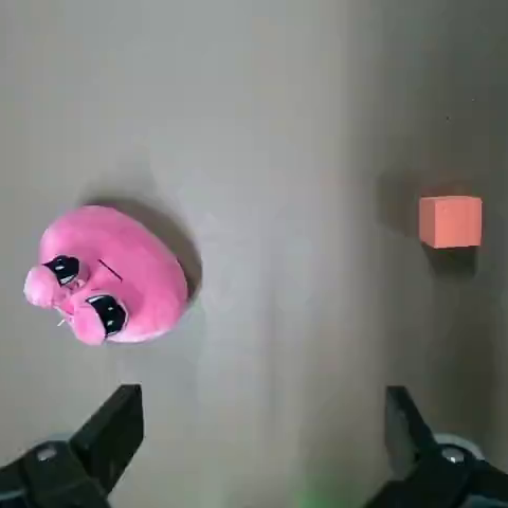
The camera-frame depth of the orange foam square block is 51.8cm.
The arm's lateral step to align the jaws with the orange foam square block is 20.6cm right.
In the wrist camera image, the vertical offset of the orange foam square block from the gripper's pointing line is 5.8cm up.
